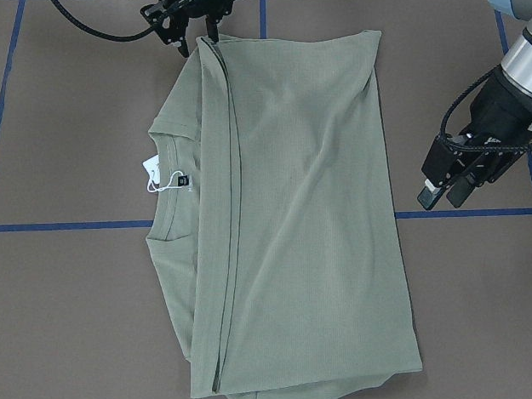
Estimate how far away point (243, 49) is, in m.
0.928
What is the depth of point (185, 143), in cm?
87.7
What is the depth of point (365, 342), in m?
0.737
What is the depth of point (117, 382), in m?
0.739
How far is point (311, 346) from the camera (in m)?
0.763
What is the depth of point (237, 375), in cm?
74.7
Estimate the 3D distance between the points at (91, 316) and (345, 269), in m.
0.341
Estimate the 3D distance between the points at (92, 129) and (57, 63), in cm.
13.6
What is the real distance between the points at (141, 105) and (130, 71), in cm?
6.7
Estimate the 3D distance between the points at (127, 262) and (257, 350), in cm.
21.4
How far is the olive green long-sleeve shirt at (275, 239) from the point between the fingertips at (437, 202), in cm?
23.2
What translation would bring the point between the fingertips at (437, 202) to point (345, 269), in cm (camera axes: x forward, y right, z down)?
8.6, -10.7, 9.9
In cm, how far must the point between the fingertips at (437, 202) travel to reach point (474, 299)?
18.3
